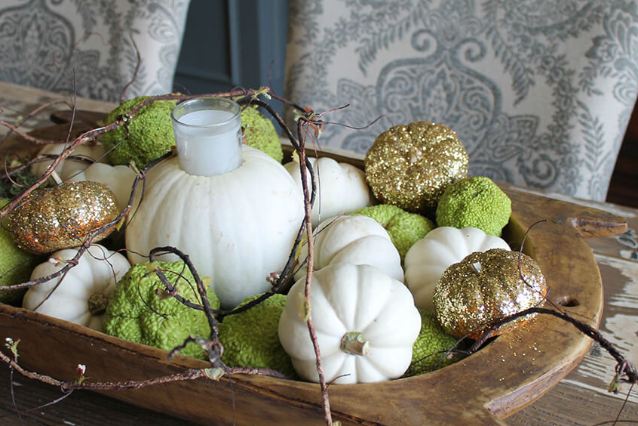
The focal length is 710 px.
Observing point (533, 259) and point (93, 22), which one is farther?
point (93, 22)

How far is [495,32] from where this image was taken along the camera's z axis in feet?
3.38

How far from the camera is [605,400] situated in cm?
61

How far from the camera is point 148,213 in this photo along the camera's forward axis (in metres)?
0.61

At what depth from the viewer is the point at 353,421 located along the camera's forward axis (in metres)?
0.46

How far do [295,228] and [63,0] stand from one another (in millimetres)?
873

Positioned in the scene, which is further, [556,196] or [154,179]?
[556,196]

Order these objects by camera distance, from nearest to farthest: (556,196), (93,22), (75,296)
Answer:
1. (75,296)
2. (556,196)
3. (93,22)

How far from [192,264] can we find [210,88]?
2.12m

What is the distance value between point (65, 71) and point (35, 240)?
76 cm

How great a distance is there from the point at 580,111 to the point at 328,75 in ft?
1.25

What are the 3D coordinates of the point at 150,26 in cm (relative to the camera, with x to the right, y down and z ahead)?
(-29, -32, 121)

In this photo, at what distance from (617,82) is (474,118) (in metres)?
0.20

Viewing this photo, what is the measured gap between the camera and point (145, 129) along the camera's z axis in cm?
68

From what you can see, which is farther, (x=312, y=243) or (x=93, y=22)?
(x=93, y=22)

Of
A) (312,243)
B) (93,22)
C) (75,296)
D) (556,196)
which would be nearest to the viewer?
(312,243)

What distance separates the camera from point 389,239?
2.02 ft

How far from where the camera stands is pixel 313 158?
2.39 feet

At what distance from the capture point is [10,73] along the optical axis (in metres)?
1.34

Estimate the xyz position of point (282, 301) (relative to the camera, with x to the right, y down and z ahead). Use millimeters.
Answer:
(-29, 69, 557)

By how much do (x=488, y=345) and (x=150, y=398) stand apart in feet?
0.83

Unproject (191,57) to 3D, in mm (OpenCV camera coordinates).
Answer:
(-456, -556, 2544)

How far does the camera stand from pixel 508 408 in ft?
1.58
